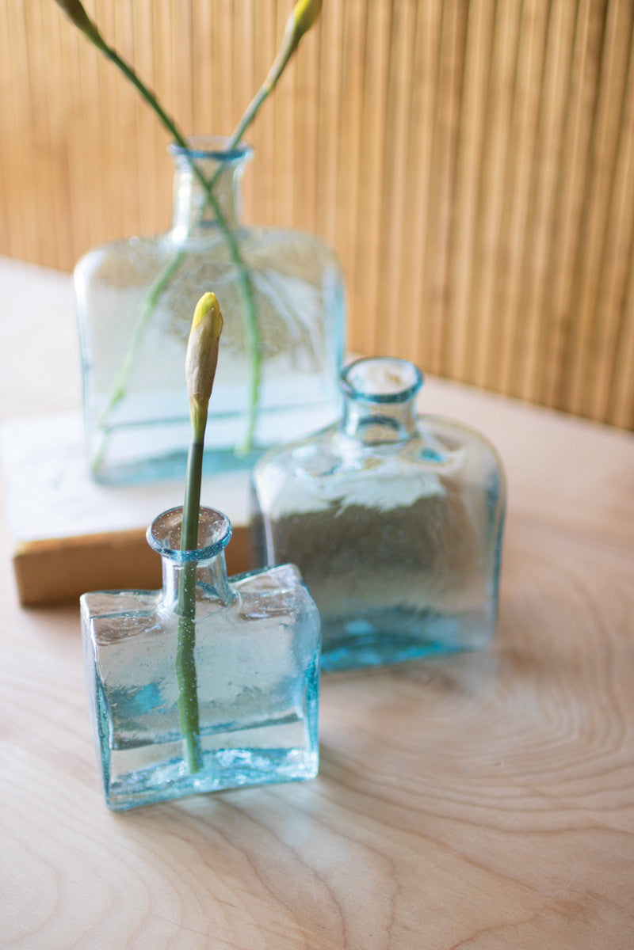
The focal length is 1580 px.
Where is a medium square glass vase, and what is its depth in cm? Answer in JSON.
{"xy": [387, 522], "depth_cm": 65.9}
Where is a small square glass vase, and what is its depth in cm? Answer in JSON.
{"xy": [200, 674], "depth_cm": 58.6}
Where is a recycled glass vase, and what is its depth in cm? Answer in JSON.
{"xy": [160, 319], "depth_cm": 74.1}
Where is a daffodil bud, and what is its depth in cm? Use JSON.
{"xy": [203, 359], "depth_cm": 52.6}
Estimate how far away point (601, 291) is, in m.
0.975
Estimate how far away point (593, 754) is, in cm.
62.8
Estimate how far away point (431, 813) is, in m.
0.601
